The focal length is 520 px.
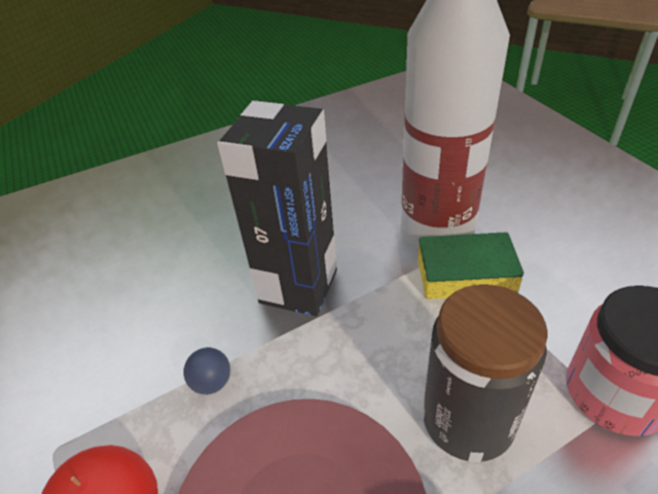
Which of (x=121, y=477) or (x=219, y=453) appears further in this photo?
(x=219, y=453)

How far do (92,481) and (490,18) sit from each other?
0.46 metres

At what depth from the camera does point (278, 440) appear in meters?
0.43

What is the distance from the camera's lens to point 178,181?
2.381ft

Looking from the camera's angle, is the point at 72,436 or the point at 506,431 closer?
the point at 506,431

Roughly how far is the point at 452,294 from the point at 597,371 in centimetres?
13.9

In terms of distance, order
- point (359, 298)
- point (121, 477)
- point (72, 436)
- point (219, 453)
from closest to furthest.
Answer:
point (121, 477) < point (219, 453) < point (72, 436) < point (359, 298)

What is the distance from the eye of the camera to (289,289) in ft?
1.71

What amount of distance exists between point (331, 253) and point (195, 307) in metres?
0.16

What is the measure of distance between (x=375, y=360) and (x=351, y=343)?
0.03 m

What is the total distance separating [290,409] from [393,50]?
256.3 centimetres

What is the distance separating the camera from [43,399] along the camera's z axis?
1.605 feet

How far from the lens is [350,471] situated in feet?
1.37

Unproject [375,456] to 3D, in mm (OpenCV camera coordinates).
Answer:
(38, 168, 416)

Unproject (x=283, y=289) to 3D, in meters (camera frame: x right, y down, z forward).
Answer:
(-0.046, 0.043, 0.523)

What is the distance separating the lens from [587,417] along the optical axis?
440mm

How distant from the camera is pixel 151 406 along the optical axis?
18.76 inches

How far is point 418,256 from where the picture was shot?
0.57 metres

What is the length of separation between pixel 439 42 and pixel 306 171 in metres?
0.15

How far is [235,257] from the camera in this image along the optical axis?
0.61 metres

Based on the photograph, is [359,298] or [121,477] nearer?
[121,477]

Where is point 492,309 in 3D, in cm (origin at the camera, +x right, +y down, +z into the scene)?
(11.3, 4.3, 35.7)

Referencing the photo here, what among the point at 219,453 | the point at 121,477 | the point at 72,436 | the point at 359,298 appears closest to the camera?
the point at 121,477
